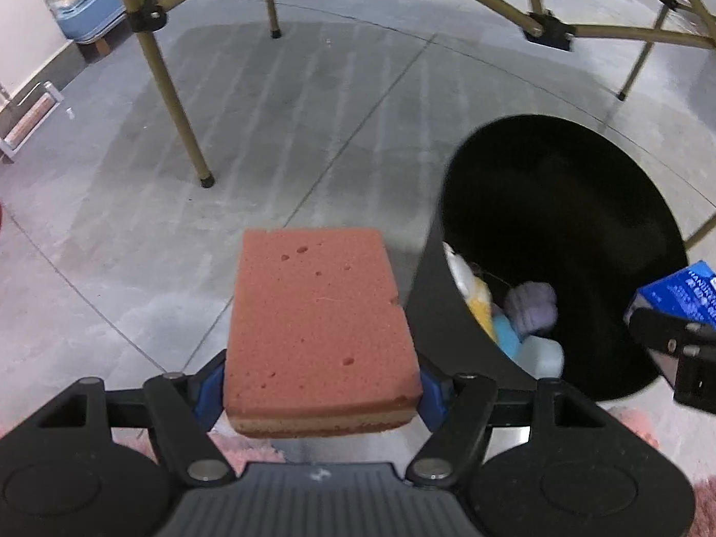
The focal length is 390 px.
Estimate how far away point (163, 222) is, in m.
0.563
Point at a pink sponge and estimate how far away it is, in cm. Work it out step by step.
Position in the image: (318, 326)
Edge pixels: (228, 335), (409, 331)
Size in pixels = sqrt((409 - 228)^2 + (335 - 331)^2) = 181 px
Physical size ≈ 6.5 cm
Distance = focal length * physical size / size in pixels = 390 * 6.5 / 181 = 14.0 cm
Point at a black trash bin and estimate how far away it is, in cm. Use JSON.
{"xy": [447, 332], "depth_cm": 24.3}
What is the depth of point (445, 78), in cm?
66.0
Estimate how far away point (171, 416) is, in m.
0.077
